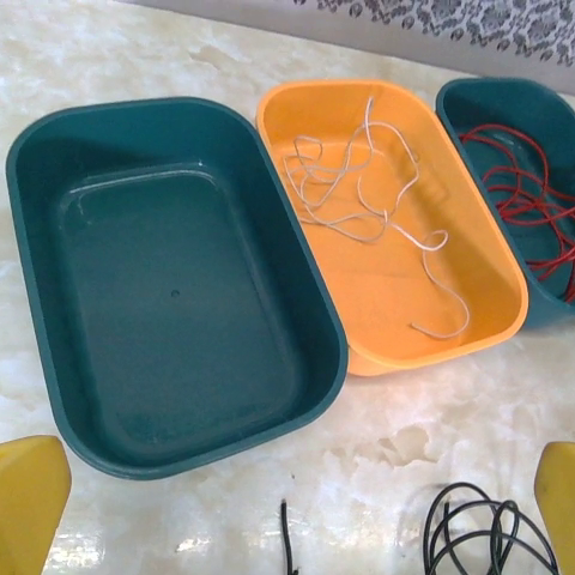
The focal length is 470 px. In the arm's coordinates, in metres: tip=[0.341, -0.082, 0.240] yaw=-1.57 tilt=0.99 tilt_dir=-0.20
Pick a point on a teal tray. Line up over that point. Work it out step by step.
Teal tray: pixel (193, 344)
Spot straight below the gripper: (193, 519)
Offset right in the image ≈ -0.013 m
Offset up in the image ≈ 0.109 m
Image right, in the arm's axes = (cos(yaw), sin(yaw)) = (cos(-1.57), sin(-1.57)) = (0.001, -1.000)
Image up, in the arm's axes = (-sin(yaw), cos(yaw)) = (1.000, 0.001)
Move = offset right · image right + offset up · image up = -0.013 · (0.001, -1.000) + 0.109 · (1.000, 0.001) = (0.109, 0.013) m
New position = tip + move = (0.341, -0.082) + (0.109, 0.013) = (0.450, -0.069) m
Length of the move = √(0.109² + 0.013²) = 0.110 m
Lined up already (within 0.02 m)? 0.110 ≥ 0.02, so no
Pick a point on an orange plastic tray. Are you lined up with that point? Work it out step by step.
Orange plastic tray: pixel (382, 290)
Spot straight below the gripper: (193, 519)
Offset right in the image ≈ 0.132 m
Offset up in the image ≈ 0.173 m
Image right, in the arm's axes = (cos(yaw), sin(yaw)) = (cos(-1.57), sin(-1.57)) = (0.001, -1.000)
Image up, in the arm's axes = (-sin(yaw), cos(yaw)) = (1.000, 0.001)
Move = offset right · image right + offset up · image up = 0.132 · (0.001, -1.000) + 0.173 · (1.000, 0.001) = (0.173, -0.132) m
New position = tip + move = (0.341, -0.082) + (0.173, -0.132) = (0.514, -0.214) m
Length of the move = √(0.173² + (-0.132)²) = 0.218 m
Lined up (within 0.02 m)? 0.218 ≥ 0.02, so no
